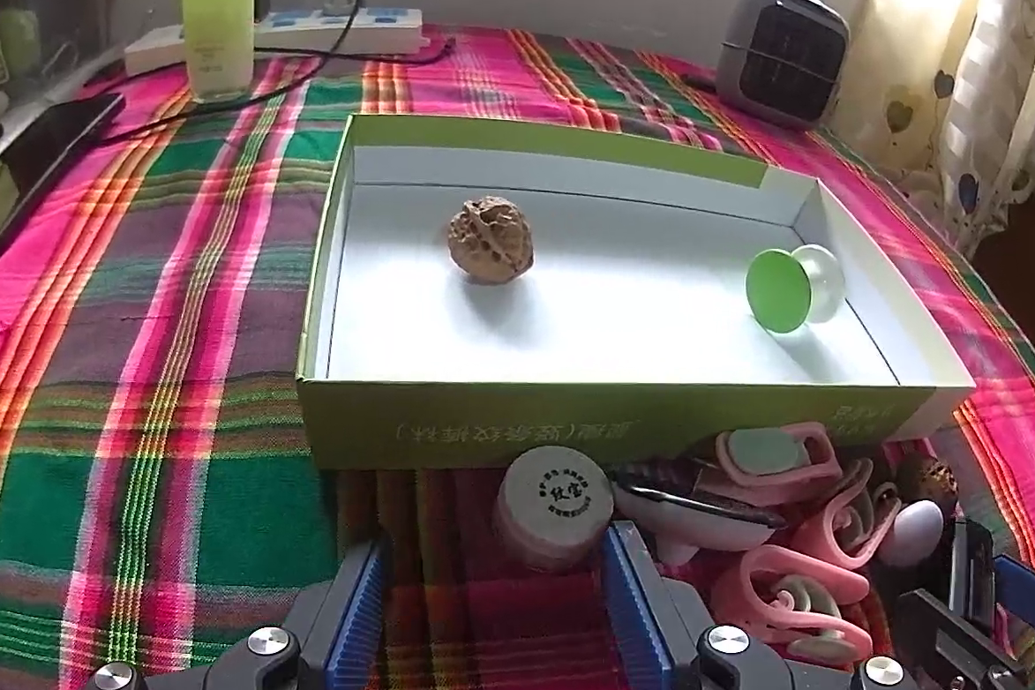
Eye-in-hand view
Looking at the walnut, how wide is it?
0.028 m
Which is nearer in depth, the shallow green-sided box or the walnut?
the shallow green-sided box
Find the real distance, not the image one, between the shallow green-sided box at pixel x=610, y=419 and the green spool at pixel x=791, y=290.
0.112 m
